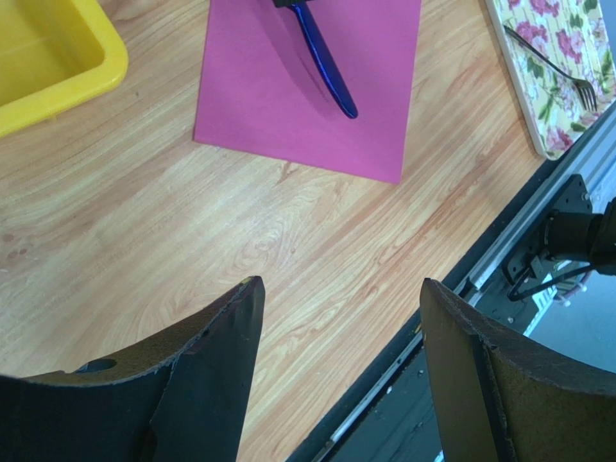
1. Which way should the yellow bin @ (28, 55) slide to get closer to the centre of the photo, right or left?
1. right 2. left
1
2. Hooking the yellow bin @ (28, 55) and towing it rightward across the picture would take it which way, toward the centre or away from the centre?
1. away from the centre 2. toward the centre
2
